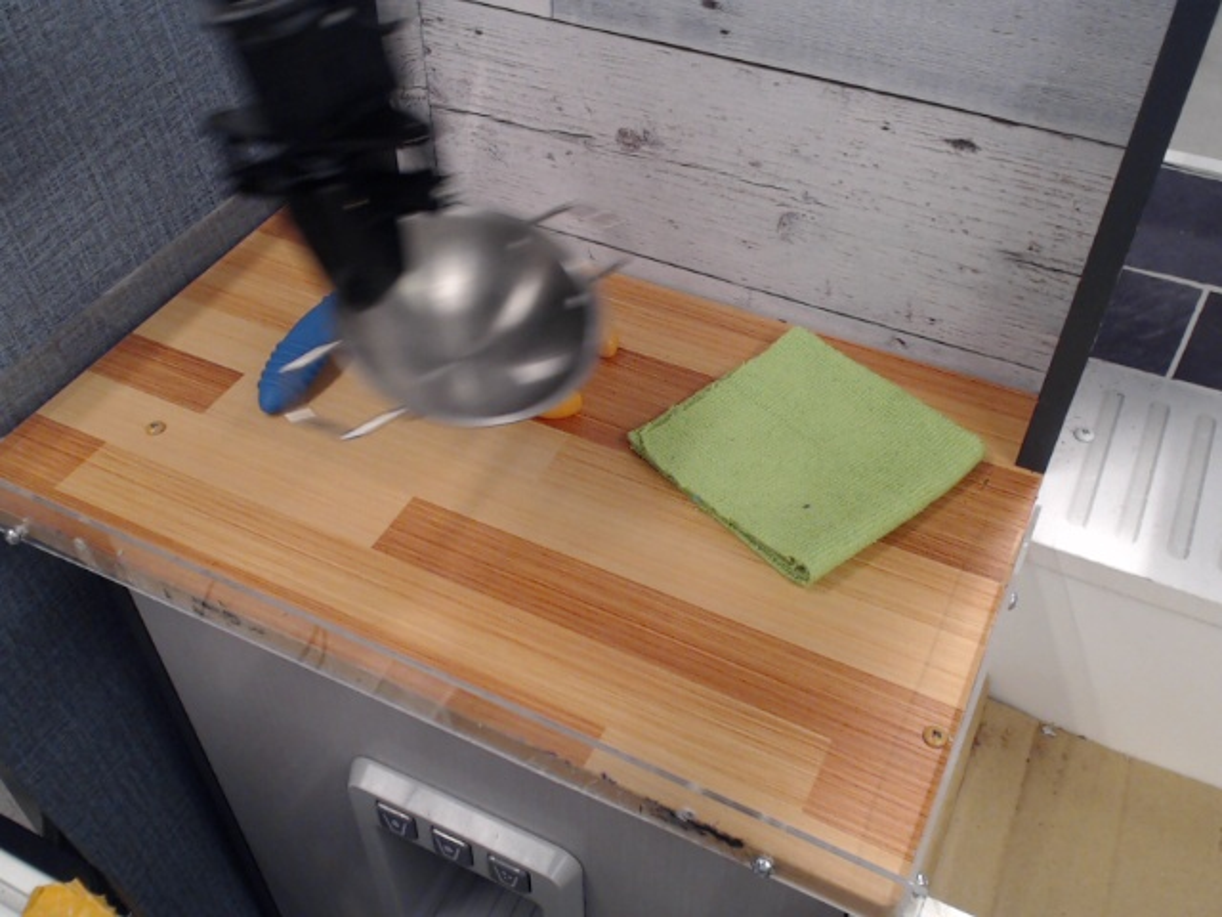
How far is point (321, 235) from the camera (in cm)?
41.3
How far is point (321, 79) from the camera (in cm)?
37.3
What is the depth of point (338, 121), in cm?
38.3
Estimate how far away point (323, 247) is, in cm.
41.5
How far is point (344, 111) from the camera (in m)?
0.384
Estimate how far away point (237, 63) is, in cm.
37.5
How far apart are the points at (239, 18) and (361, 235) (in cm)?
7.9
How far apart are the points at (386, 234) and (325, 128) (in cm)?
4.8
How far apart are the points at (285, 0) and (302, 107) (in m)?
0.034
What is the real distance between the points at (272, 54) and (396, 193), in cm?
5.7
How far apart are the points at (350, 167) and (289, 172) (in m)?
0.027
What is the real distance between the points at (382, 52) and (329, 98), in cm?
3.0
